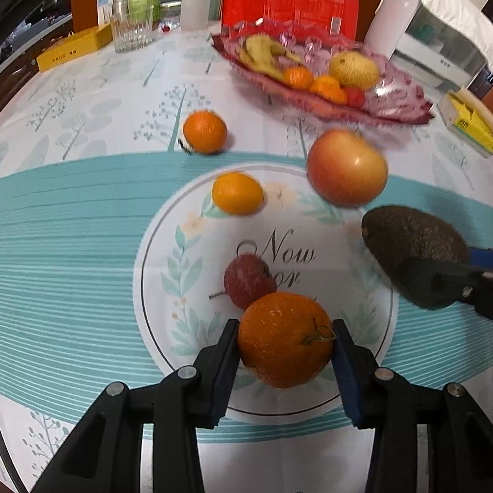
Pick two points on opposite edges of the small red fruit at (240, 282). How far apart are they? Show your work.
Actual size ~ 2.9 cm
Opposite edges: (225, 292), (268, 267)
Size in pixels = sqrt((268 - 225)**2 + (292 - 267)**2) = 50 px
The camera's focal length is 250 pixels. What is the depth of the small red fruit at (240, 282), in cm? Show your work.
Depth = focal length * actual size / size in pixels = 250 * 2.9 / 50 = 14.5 cm
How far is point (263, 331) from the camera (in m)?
0.097
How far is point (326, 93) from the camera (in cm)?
22.2
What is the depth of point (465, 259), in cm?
12.2
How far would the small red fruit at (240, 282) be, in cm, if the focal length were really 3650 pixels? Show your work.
Depth = focal length * actual size / size in pixels = 3650 * 2.9 / 50 = 211.7 cm
